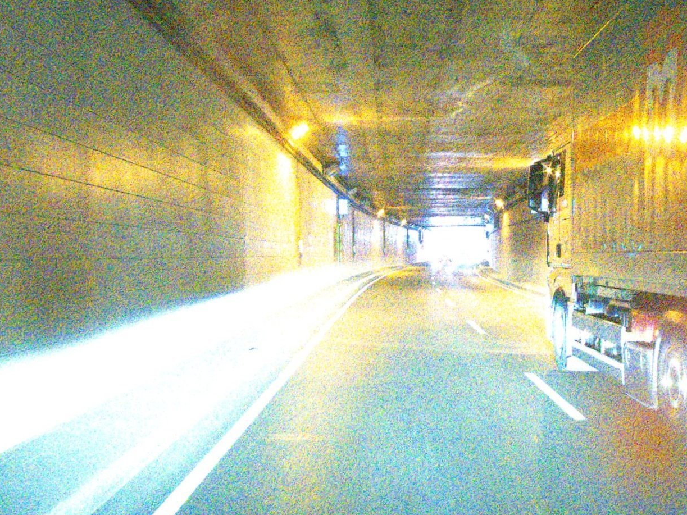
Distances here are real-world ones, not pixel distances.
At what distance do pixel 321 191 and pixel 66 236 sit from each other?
24.5 meters

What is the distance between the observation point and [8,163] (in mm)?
6165

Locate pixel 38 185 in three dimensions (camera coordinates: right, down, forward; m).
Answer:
(-2.17, -0.49, 6.65)

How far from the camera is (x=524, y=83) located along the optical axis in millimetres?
17246

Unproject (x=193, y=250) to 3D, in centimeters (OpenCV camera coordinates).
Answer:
(-190, -9, 1174)

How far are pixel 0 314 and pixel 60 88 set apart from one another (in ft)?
6.25

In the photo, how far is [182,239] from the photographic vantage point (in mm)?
11099

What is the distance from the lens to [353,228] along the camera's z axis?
162ft

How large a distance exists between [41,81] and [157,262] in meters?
3.47

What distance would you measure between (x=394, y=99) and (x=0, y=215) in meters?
13.9

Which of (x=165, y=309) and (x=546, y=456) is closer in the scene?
(x=546, y=456)

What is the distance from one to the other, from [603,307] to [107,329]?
5.54 m

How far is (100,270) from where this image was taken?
8034mm

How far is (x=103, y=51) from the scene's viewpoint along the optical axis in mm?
8100

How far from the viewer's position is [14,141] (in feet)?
20.5

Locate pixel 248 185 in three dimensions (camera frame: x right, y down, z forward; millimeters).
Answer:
(-1654, -1206, 16116)

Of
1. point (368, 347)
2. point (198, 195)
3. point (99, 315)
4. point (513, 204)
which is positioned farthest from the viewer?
point (513, 204)

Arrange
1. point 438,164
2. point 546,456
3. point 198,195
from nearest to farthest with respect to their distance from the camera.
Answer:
point 546,456 < point 198,195 < point 438,164

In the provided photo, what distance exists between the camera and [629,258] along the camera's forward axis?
8512mm

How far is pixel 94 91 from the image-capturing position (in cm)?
784

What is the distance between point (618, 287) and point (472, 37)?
5.71 meters

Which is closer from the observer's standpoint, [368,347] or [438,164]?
[368,347]

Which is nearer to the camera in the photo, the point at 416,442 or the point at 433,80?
the point at 416,442
